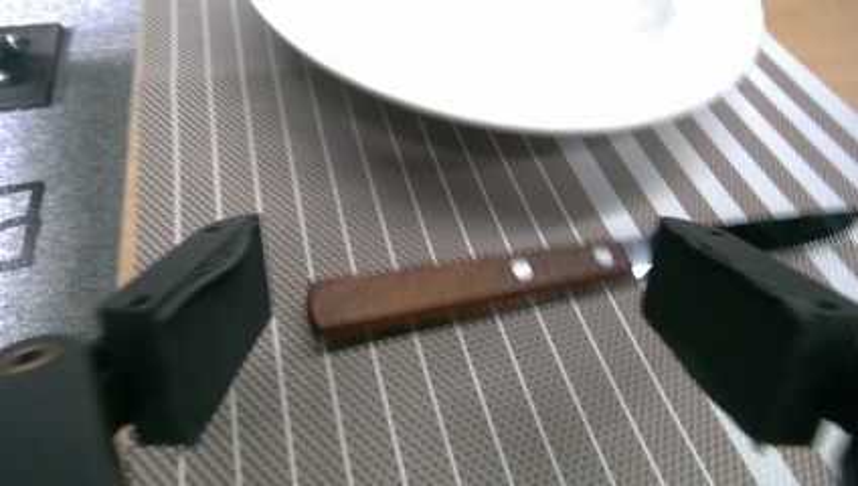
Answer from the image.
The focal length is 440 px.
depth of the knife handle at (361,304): 123 millimetres
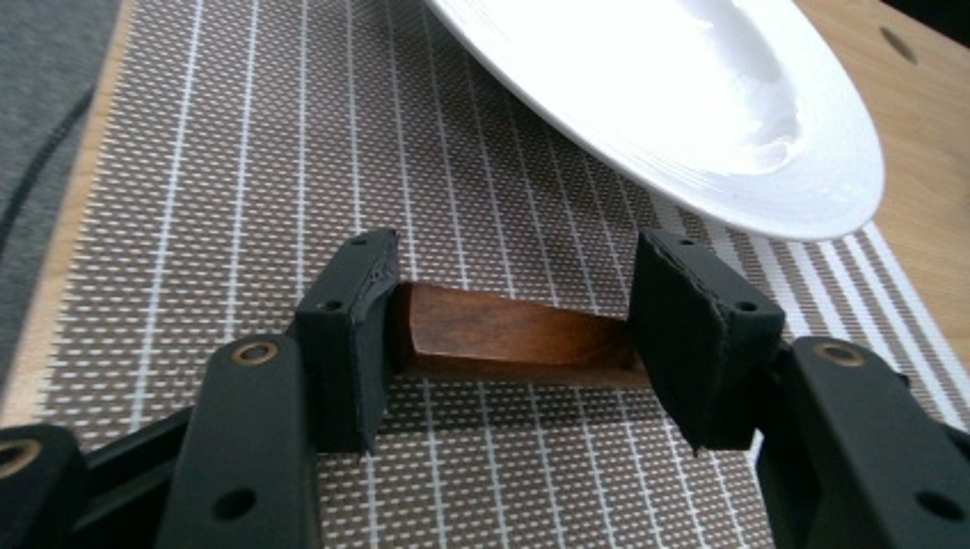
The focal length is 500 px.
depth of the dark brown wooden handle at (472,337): 90 millimetres
